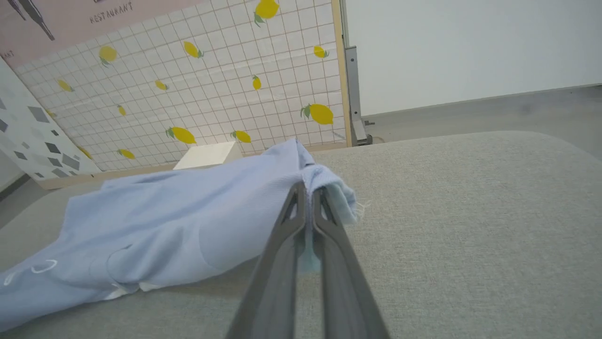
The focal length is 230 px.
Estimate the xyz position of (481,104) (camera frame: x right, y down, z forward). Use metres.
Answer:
(0.764, -0.269, 0.959)

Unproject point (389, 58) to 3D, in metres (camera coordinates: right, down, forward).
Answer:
(0.341, -0.421, 0.883)

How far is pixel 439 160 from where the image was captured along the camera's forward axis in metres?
0.316

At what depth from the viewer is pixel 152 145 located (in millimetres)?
1032

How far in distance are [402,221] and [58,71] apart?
1257 mm

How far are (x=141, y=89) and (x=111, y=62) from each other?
124mm

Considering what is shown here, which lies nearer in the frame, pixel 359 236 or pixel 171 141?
pixel 359 236

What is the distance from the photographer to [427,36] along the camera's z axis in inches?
32.28

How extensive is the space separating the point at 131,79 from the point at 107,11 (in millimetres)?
220

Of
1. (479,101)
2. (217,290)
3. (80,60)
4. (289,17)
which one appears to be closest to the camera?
(217,290)

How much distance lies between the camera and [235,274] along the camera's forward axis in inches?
9.31

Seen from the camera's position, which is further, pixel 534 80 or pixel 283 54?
pixel 534 80

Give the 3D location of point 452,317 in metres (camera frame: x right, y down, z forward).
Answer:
(0.117, 0.114, 0.173)

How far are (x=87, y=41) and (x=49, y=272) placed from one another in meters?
0.886

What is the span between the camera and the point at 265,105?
0.860 meters

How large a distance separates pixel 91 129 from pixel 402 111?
4.523 ft

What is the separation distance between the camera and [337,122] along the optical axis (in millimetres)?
875

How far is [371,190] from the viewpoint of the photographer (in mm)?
292

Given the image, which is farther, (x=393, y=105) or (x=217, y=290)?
(x=393, y=105)

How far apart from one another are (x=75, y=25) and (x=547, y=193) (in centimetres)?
123.2

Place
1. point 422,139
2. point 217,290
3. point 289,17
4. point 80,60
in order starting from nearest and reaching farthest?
point 217,290 < point 422,139 < point 289,17 < point 80,60

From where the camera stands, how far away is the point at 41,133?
3.386 feet

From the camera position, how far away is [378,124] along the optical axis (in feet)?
3.494
